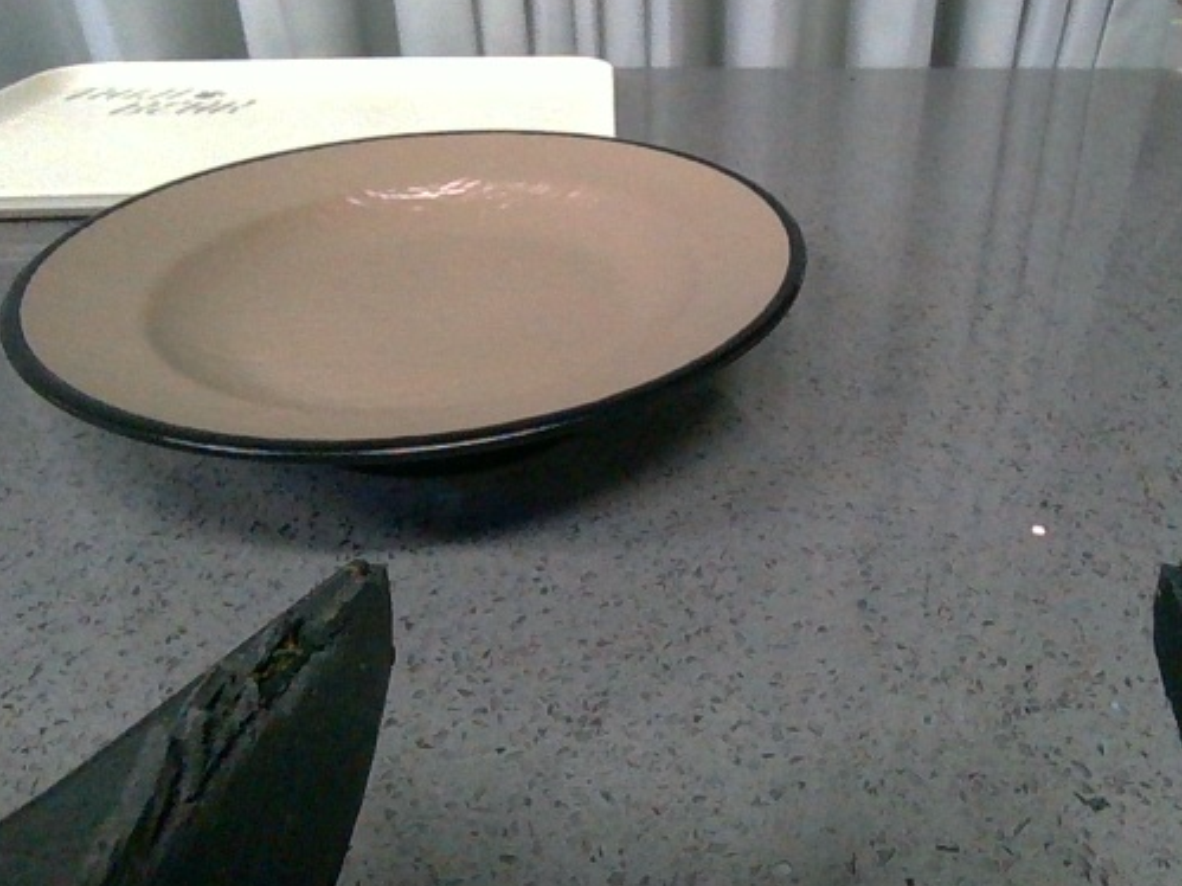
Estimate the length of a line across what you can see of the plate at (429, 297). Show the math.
Physical span ≈ 21.0 cm
Edge pixels: (0, 330), (801, 268)
Apparent span = √((801 - 0)² + (330 - 268)²) = 803 px
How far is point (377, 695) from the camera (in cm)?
9.6
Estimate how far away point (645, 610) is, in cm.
21.8
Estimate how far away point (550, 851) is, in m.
0.166
